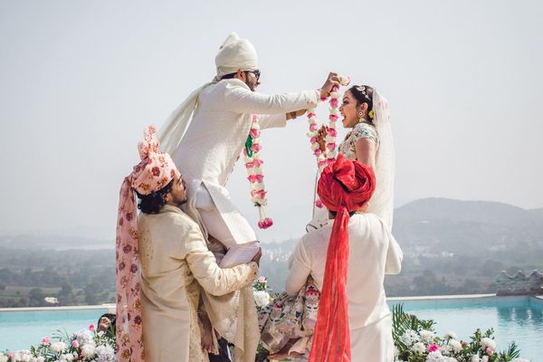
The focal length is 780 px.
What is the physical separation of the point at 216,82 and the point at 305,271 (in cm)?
109

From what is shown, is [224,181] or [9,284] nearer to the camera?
[224,181]

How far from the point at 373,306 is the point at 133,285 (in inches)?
41.3

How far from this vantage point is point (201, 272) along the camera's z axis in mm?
3357

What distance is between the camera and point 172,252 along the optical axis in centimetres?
334

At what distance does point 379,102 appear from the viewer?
3.95 metres

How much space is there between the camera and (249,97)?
12.1ft

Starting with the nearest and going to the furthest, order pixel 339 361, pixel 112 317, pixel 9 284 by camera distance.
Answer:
pixel 339 361
pixel 112 317
pixel 9 284

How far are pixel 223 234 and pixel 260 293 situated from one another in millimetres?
810

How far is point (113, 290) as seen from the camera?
755 inches

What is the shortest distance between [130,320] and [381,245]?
114cm

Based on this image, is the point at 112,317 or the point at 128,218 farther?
the point at 112,317

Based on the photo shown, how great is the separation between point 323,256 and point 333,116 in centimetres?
108

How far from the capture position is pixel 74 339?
184 inches

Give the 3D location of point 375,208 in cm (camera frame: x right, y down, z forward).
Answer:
(51, 14, 382)

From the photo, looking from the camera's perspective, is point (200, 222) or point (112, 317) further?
point (112, 317)

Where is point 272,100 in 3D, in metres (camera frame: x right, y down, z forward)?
(0.01, -0.38, 3.71)

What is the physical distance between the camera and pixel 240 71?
3.81 m

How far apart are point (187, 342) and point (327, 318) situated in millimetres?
635

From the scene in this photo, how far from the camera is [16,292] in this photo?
19.4 m

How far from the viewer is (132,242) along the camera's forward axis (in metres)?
3.42

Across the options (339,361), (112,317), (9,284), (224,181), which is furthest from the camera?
(9,284)

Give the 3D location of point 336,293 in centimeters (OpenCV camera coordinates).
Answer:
(26, 46, 319)
